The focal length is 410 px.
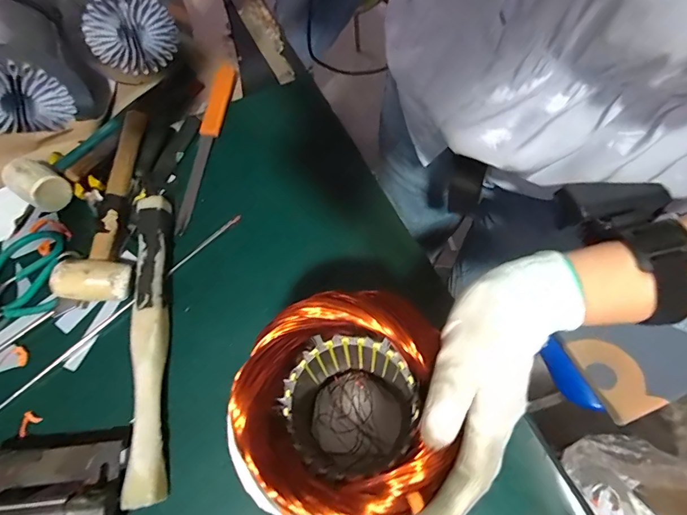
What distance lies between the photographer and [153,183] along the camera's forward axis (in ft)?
1.789

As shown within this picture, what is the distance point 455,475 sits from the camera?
0.233 meters

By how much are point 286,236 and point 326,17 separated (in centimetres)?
88.2

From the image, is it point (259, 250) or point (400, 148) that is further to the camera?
point (400, 148)

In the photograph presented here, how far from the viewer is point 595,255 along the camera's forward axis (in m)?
0.263

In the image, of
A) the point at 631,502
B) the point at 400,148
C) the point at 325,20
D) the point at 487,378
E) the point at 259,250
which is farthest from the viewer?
the point at 325,20

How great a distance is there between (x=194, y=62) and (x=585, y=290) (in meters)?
0.627

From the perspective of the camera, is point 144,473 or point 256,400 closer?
point 256,400

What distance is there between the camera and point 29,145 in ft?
1.809

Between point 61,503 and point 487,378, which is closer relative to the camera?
point 487,378

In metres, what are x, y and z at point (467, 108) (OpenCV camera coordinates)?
(0.086, -0.104, 0.288)

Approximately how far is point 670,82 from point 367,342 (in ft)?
0.741

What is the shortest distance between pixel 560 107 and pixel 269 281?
1.169ft

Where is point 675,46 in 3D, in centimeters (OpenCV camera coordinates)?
(13.6, -8.7, 16.9)

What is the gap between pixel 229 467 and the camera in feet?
1.350

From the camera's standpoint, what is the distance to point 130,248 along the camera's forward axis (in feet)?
1.657

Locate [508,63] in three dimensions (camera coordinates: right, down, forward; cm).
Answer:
(10.0, -11.7, 25.0)

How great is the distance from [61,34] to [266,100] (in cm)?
27.9

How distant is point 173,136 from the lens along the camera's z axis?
0.585 metres

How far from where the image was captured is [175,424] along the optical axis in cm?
41.5

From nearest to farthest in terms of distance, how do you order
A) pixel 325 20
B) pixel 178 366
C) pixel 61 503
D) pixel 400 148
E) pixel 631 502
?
pixel 61 503 < pixel 178 366 < pixel 400 148 < pixel 631 502 < pixel 325 20

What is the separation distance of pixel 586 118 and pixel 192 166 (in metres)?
0.468

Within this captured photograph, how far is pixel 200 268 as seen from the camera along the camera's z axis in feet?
1.634
